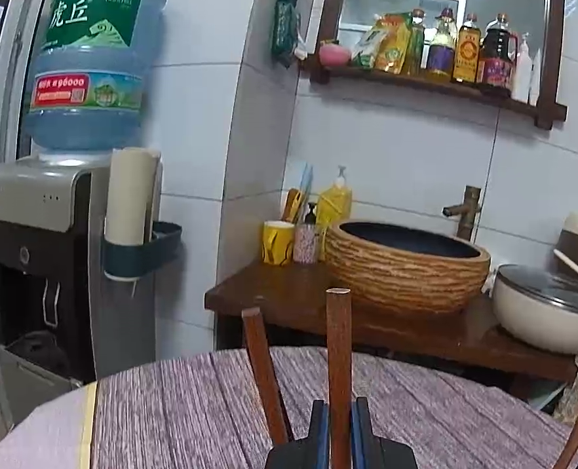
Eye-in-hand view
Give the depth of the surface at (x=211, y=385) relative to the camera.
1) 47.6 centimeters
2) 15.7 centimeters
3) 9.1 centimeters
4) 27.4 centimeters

1)

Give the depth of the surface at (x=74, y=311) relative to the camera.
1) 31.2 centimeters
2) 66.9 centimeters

2)

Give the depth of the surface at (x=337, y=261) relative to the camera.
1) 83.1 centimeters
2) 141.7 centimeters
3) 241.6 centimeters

1)

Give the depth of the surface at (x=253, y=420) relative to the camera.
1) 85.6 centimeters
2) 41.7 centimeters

2)

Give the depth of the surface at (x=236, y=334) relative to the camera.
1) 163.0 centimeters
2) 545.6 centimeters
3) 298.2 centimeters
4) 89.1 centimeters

4)

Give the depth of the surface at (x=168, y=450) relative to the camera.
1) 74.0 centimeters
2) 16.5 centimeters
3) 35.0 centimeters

3)

